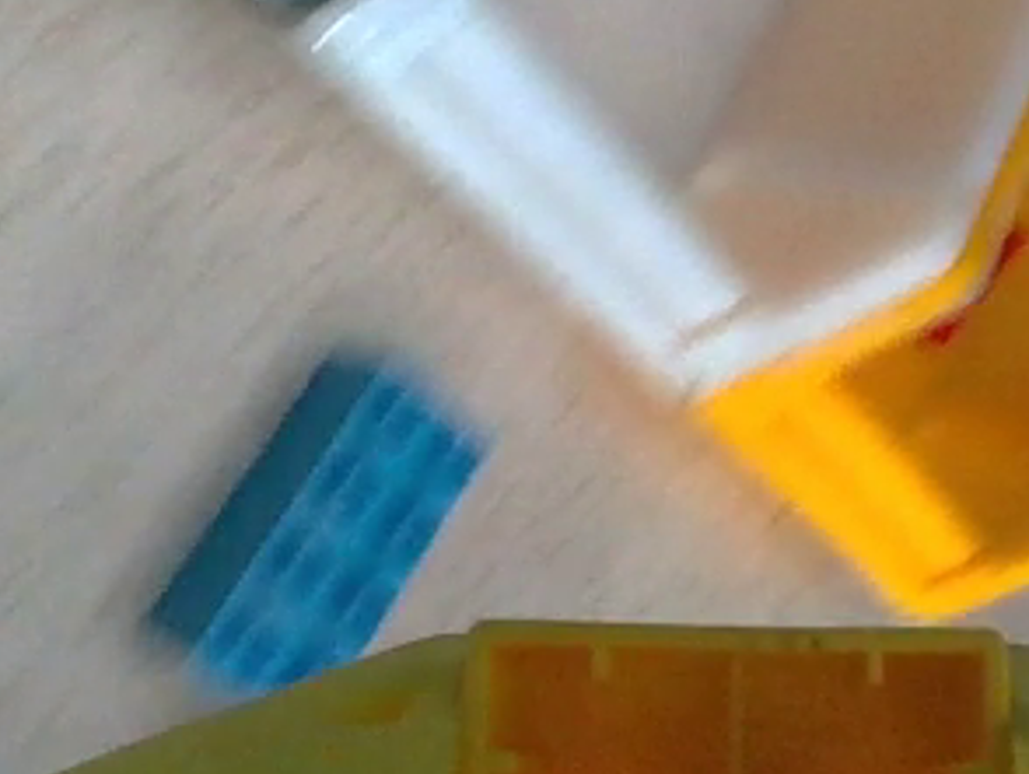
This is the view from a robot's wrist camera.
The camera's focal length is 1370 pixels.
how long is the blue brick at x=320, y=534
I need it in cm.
~6.2 cm.
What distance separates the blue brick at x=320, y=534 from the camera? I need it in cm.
~24.5 cm.
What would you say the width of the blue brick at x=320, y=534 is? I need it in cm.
~3.6 cm.
